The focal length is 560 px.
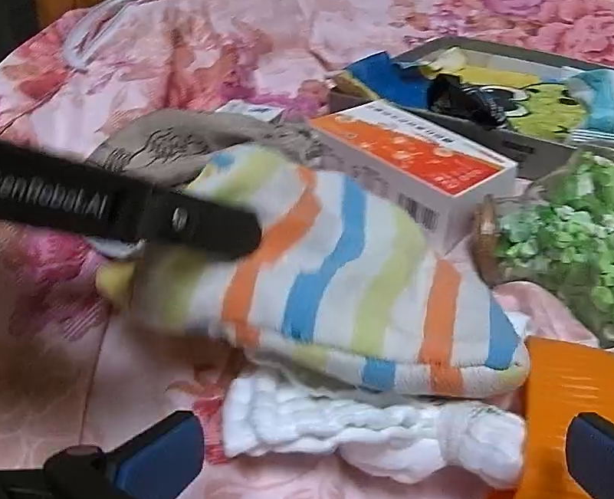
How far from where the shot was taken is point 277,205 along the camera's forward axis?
195 mm

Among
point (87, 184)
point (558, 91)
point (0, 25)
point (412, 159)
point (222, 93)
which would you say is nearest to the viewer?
point (87, 184)

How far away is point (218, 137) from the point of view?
11.41 inches

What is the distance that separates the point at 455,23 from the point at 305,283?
0.567m

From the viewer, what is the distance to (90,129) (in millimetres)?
350

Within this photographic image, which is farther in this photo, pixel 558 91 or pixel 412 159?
pixel 558 91

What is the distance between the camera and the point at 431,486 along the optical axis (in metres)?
0.189

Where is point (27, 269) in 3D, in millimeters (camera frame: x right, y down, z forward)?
(-137, 8, 254)

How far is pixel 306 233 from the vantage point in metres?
0.193

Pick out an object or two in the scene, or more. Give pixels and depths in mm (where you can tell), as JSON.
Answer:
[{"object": "white knotted cloth", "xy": [379, 430], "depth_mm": 165}, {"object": "orange band", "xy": [566, 386]}]

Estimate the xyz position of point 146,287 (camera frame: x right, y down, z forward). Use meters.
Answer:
(-0.054, 0.012, 0.186)

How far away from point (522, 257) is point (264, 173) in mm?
157

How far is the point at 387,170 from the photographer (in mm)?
332

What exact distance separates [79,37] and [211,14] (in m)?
0.141

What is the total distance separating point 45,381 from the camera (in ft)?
0.676

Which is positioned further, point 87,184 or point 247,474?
point 247,474

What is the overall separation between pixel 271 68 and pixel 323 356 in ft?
1.375

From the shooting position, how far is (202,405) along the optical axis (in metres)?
0.202
